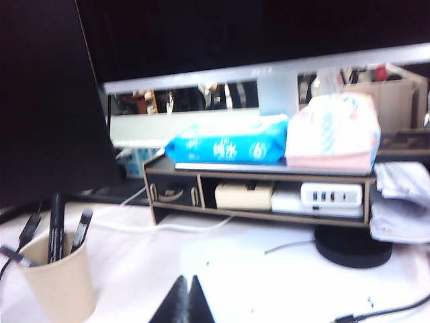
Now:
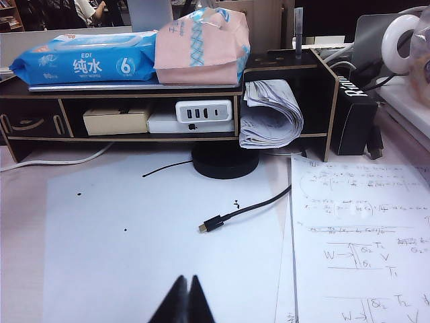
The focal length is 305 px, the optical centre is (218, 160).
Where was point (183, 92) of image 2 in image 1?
[310, 176]
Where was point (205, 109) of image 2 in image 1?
[332, 193]
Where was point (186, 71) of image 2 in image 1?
[316, 157]
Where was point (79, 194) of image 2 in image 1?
[207, 263]
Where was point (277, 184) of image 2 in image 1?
[417, 284]
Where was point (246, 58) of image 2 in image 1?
[378, 145]
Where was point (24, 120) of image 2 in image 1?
[168, 190]
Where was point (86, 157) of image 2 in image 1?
[211, 225]
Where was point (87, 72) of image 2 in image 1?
[224, 154]
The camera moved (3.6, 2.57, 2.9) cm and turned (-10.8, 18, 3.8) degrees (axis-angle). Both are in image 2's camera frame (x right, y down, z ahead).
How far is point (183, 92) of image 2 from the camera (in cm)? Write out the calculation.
Same point in image 1: (310, 176)
Lens distortion: small
Without the rotation = (310, 176) rotated by (10.8, -18, -3.8) degrees = (211, 116)
Shift in x = 211 - 183 = 28 px
Pixels from centre = 211 - 218 = -7 px
Depth = (focal length × move right - pixels from centre × move ahead) / shift = (305 × 3.6 - (-7) × 2.9) / 28 = (1098 - (-20.3)) / 28 = 1118.3 / 28 = 39.9 cm
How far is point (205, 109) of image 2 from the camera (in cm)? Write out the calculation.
Same point in image 1: (332, 193)
Lens distortion: small
Without the rotation = (332, 193) rotated by (10.8, -18, -3.8) degrees = (231, 131)
Shift in x = 231 - 205 = 26 px
Pixels from centre = 231 - 218 = 13 px
Depth = (focal length × move right - pixels from centre × move ahead) / shift = (305 × 3.6 - 13 × 2.9) / 26 = (1098 - 37.7) / 26 = 1060.3 / 26 = 40.8 cm
